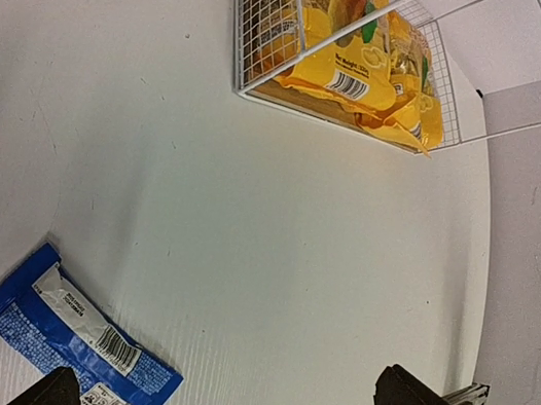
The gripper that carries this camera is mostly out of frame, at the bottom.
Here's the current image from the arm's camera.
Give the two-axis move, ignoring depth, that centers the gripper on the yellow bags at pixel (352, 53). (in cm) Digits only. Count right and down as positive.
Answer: 10.5, -9.6
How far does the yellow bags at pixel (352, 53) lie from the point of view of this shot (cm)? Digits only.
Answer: 26.5
